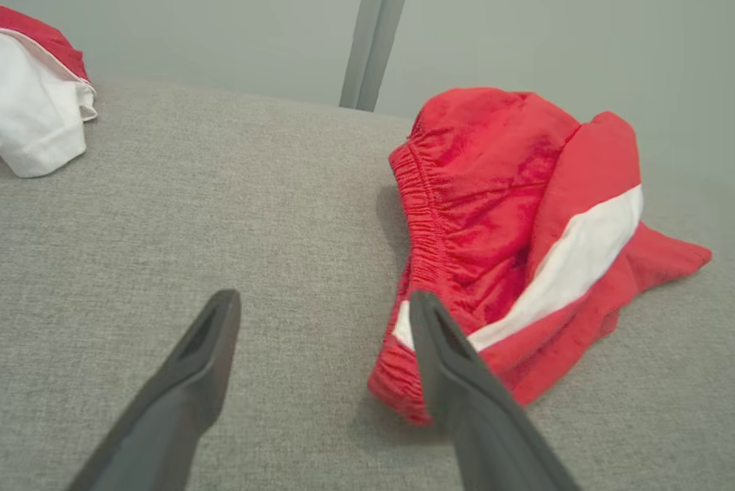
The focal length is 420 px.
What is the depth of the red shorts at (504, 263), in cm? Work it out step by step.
Actual span ≈ 14.9 cm
Edge pixels: (406, 139), (579, 358)
Span in pixels = sqrt((579 - 406)^2 + (358 - 139)^2) = 279 px
Depth = focal length * actual span / span in pixels = 420 * 14.9 / 279 = 22.4 cm
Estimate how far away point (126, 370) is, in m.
0.168
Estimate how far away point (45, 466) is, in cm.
14.0
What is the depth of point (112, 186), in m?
0.247
